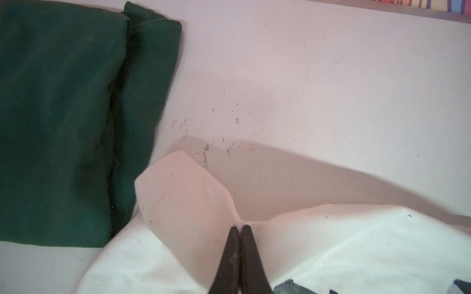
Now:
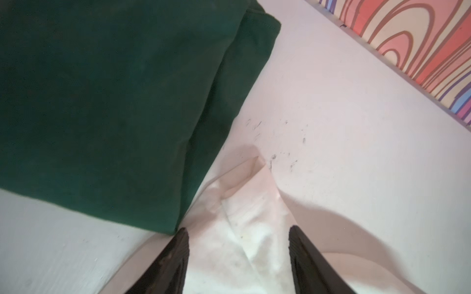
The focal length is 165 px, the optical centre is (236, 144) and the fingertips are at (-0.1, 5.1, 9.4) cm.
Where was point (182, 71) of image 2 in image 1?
[75, 103]
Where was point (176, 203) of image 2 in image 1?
[104, 218]
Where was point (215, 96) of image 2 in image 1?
[125, 113]
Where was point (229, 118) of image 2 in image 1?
[149, 127]
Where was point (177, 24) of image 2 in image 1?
[62, 68]
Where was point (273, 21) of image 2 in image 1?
[166, 22]
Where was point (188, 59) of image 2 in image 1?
[78, 92]
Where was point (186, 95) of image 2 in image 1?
[81, 122]
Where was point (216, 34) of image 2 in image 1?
[104, 60]
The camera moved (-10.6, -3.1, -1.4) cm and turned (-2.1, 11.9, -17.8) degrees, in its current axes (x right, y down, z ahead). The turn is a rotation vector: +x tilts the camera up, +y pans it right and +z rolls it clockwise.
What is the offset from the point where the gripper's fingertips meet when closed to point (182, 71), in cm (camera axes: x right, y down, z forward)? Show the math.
Same point in image 1: (75, 103)
Lens distortion: small
Corrected for the turn = (75, 103) rotated by (2.1, -11.9, 17.8) degrees = (16, 17)
Disparity in x = 16 - 182 = -166 px
Pixels from centre = 16 - 236 = -220 px
Depth = (focal length * move right - pixels from centre * move ahead) / disparity = (165 * (-10.6) - (-220) * (-1.4)) / (-166) = (-1749 - 308) / (-166) = -2057 / (-166) = 12.4 cm
Right of the camera ≈ -4.1 cm
Down from the camera ≈ -5.2 cm
From the fingertips = (right, down, depth) - fingertips = (-4.1, -5.2, 12.4) - (-0.1, 5.1, 9.4) = (-4.0, -10.3, 3.0) cm
Between the fingers? no
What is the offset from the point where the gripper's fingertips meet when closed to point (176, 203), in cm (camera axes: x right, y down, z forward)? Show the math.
Same point in image 1: (104, 218)
Lens distortion: small
Corrected for the turn = (104, 218) rotated by (2.1, -11.9, 17.8) degrees = (17, 168)
Disparity in x = 17 - 176 = -159 px
Pixels from centre = 17 - 236 = -219 px
Depth = (focal length * move right - pixels from centre * move ahead) / disparity = (165 * (-10.6) - (-219) * (-1.4)) / (-159) = (-1749 - 306.6) / (-159) = -2055.6 / (-159) = 12.9 cm
Right of the camera ≈ -4.7 cm
Down from the camera ≈ 4.4 cm
From the fingertips = (right, down, depth) - fingertips = (-4.7, 4.4, 12.9) - (-0.1, 5.1, 9.4) = (-4.6, -0.7, 3.5) cm
Between the fingers? no
